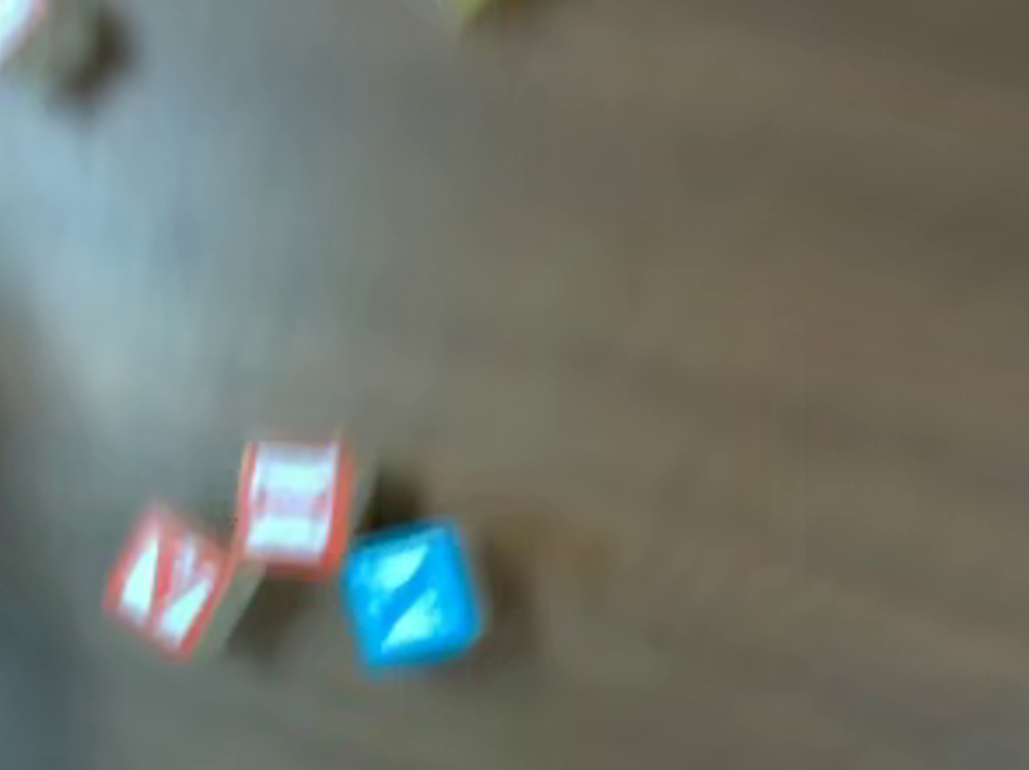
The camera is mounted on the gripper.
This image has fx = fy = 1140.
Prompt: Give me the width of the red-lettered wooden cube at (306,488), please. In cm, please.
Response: 3 cm.

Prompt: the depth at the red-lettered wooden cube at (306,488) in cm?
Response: 30 cm.

